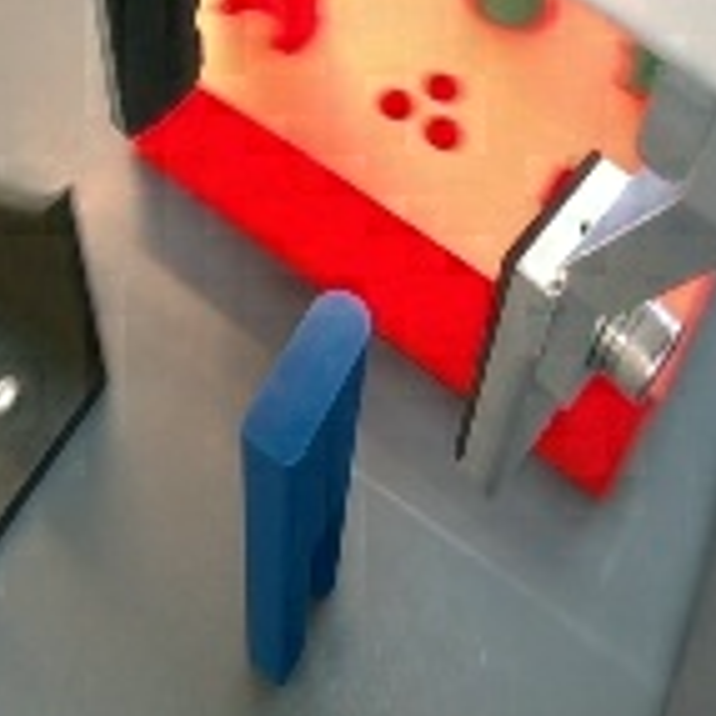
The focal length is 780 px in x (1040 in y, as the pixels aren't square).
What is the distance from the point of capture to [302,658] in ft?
0.819

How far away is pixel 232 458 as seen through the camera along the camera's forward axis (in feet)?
0.923

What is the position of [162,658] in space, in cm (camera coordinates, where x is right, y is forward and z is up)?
(-6.3, 24.4, -7.3)

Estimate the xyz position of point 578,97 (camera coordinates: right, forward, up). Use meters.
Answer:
(0.084, 0.313, 0.075)

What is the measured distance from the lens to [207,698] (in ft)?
0.787

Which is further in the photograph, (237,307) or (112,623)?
(237,307)

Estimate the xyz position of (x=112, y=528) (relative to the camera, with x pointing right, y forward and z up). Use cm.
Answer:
(-8.5, 26.3, -4.4)

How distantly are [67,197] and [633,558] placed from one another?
0.686 feet

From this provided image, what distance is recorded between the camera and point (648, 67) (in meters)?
0.309

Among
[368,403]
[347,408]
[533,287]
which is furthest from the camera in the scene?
[368,403]

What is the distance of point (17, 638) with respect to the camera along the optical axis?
241 millimetres

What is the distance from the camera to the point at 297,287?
0.322 meters

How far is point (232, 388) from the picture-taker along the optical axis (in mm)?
295

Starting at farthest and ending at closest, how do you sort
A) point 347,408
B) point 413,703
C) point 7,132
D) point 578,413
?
point 7,132
point 578,413
point 413,703
point 347,408

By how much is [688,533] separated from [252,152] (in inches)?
7.46

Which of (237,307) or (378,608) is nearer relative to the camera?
(378,608)

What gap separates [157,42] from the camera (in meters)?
0.139

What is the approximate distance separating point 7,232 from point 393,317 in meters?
0.142

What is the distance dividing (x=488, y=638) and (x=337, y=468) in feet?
0.285

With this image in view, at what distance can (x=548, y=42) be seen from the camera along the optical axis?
0.328 metres

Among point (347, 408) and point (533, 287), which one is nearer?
point (533, 287)

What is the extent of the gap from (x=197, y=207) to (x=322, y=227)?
0.068 metres

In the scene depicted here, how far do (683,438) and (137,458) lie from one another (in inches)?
7.98
